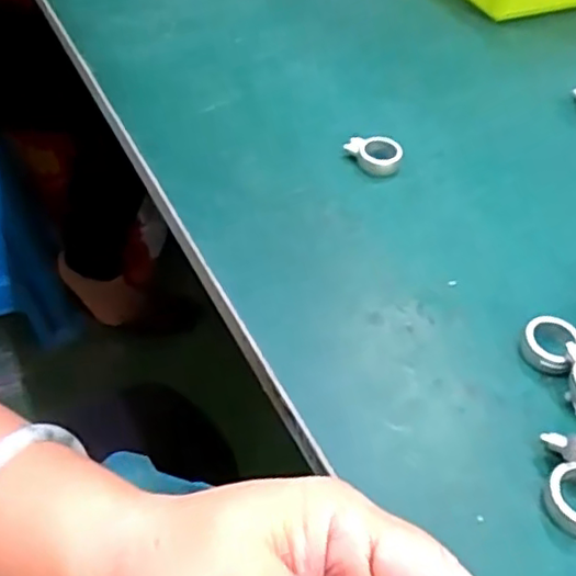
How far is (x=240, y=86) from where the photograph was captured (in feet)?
1.482

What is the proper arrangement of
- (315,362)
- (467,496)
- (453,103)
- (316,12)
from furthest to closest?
(316,12), (453,103), (315,362), (467,496)

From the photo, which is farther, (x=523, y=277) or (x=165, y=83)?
(x=165, y=83)

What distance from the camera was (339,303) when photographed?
1.105ft

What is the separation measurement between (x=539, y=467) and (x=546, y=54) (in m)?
0.348

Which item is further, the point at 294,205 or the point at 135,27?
the point at 135,27

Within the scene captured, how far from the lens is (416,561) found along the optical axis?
203mm

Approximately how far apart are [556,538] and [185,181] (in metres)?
0.251

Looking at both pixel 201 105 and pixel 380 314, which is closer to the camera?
pixel 380 314

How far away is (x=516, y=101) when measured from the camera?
46.4cm

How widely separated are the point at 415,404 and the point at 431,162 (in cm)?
17.1

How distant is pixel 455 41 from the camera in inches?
19.79

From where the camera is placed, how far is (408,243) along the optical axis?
14.40 inches

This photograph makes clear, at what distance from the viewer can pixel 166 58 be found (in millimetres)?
471

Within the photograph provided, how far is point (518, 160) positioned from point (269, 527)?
0.305 metres

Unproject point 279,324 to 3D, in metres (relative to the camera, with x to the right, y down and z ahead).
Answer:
(-0.004, 0.016, 0.328)

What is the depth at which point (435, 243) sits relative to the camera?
368 millimetres

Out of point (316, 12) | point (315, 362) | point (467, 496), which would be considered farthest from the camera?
point (316, 12)

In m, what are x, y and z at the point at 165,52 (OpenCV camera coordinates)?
(-0.090, -0.172, 0.477)

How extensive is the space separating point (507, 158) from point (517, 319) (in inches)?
5.22

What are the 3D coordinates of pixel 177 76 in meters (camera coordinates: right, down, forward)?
(-0.076, -0.145, 0.449)

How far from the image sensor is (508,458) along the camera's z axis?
29.2 centimetres

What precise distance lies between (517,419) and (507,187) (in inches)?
6.39
